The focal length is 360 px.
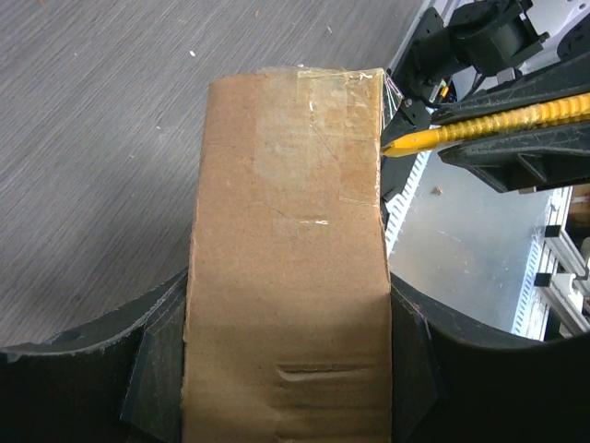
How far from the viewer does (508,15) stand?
387 mm

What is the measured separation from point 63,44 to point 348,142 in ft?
0.90

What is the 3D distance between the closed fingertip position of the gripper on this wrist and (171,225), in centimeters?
19.1

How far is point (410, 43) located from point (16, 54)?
46.5cm

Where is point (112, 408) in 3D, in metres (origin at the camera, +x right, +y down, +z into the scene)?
(-0.033, 0.033, 0.065)

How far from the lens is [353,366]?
10.4 cm

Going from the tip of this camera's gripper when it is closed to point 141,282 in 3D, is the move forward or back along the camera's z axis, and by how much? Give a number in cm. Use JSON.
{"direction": "forward", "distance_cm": 14.2}

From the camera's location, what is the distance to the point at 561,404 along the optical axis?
44 millimetres

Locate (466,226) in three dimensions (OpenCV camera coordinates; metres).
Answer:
(0.269, 0.005, 0.569)

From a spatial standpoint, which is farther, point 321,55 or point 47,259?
point 321,55

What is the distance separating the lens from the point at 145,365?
0.08 meters

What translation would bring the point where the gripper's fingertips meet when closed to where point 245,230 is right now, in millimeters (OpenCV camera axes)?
(-11, -16, -43)

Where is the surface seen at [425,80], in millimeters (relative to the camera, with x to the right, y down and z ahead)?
(185, -203, 513)

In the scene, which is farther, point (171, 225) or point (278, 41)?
point (278, 41)

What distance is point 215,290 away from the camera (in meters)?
0.10

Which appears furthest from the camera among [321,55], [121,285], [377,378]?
[321,55]

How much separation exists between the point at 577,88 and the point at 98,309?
0.33 meters

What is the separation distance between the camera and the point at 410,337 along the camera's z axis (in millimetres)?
89

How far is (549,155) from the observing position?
0.19 m

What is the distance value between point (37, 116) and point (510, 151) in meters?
0.31

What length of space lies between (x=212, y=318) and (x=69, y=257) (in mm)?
216

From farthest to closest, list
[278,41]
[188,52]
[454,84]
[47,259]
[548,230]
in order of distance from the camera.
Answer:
[548,230]
[454,84]
[278,41]
[188,52]
[47,259]

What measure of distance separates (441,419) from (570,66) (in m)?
0.18

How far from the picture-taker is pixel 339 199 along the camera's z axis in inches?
4.34

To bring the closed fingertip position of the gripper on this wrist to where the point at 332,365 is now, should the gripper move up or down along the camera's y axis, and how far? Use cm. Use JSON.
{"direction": "down", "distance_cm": 2.3}

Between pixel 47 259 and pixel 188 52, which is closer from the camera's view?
pixel 47 259

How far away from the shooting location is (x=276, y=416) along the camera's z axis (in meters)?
0.10
